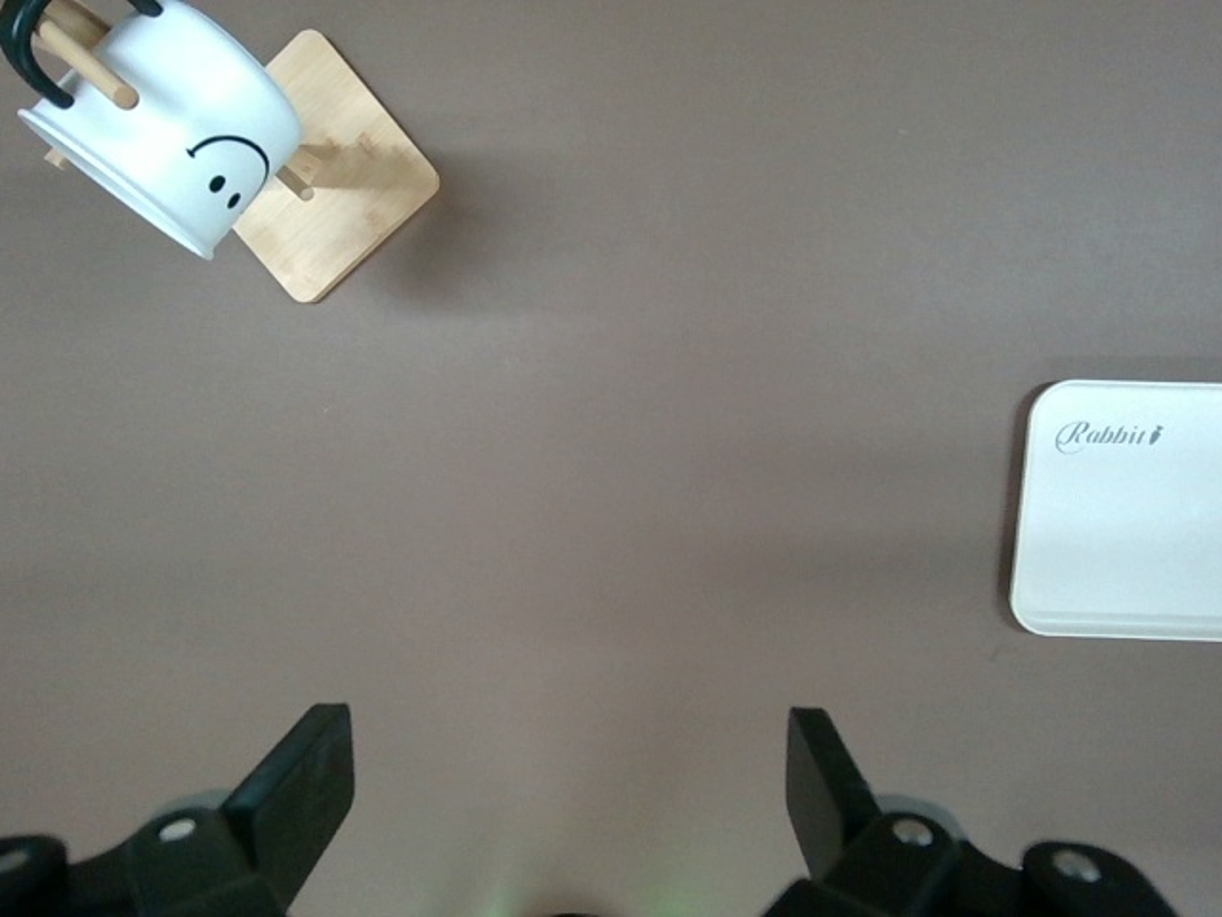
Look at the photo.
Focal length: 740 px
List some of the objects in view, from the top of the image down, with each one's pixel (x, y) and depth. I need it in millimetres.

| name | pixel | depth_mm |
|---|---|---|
| white mug | [207, 128] | 343 |
| wooden mug rack | [356, 176] | 605 |
| white plastic box | [1119, 535] | 632 |

